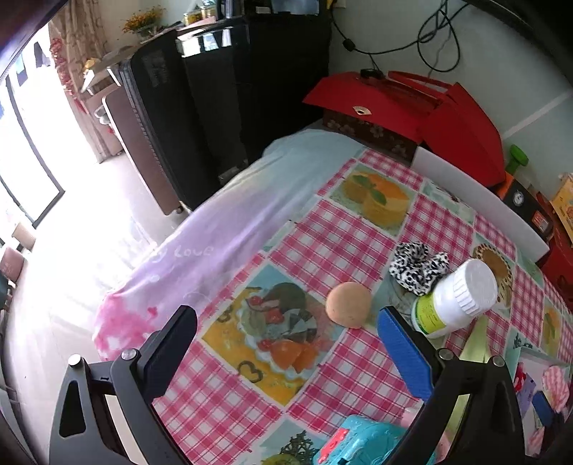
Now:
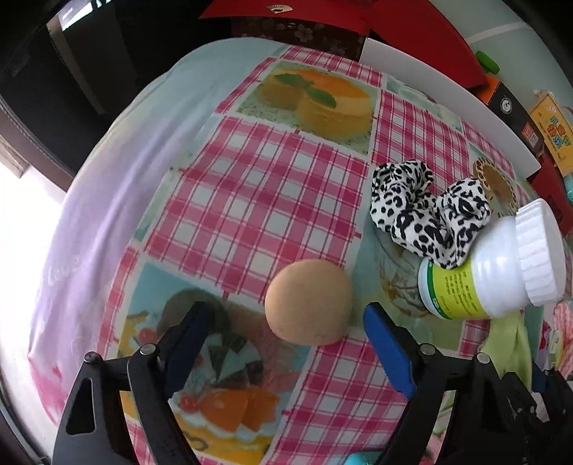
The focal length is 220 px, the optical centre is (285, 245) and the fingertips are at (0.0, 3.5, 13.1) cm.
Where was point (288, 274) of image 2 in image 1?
[342, 286]
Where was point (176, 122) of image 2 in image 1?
[292, 193]
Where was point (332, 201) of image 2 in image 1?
[371, 259]
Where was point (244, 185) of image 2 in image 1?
[328, 240]
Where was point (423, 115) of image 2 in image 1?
[443, 212]
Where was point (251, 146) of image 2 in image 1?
[335, 221]
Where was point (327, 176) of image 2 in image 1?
[371, 245]
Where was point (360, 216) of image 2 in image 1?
[384, 270]
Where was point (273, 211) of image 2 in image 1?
[340, 257]
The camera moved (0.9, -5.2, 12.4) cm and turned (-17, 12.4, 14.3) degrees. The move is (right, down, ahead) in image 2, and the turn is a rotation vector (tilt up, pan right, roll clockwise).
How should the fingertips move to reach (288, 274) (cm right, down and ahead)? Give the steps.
Match in image 1: (342, 286)
Lens distortion: small
Corrected for the turn = (342, 286) rotated by (17, -12.4, -14.3) degrees = (293, 211)
Shift in y = 211 - 274 = -63 px
Pixels from centre = 211 - 245 = -34 px
Depth = (focal length · move down - pixels from centre · move ahead) / shift = (220 · (-5.2) - (-34) · 12.4) / (-63) = (-1144 - (-421.6)) / (-63) = -722.4 / (-63) = 11.5 cm
Right of the camera = (x - centre x) · depth / focal length = (288 - 285) · 11.5 / 220 = 0.2 cm
Down from the camera = (y - centre y) · depth / focal length = (274 - 245) · 11.5 / 220 = 1.5 cm
Offset = (right, down, depth) - fingertips = (0.2, 1.5, 11.5) - (0.0, 3.5, 13.1) = (0.2, -2.0, -1.6) cm
If I closed now, would that point be between the fingertips? no
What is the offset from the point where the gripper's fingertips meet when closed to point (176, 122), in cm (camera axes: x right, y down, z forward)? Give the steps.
Match in image 1: (292, 193)
Lens distortion: too large to triangulate
Depth by eye ≈ 15.2 cm
Right of the camera ≈ -9.4 cm
Down from the camera ≈ -10.7 cm
Offset = (right, down, depth) - fingertips = (-9.4, -10.7, 15.2) - (0.0, 3.5, 13.1) = (-9.4, -14.2, 2.1) cm
If I closed now, would that point be between the fingertips? no
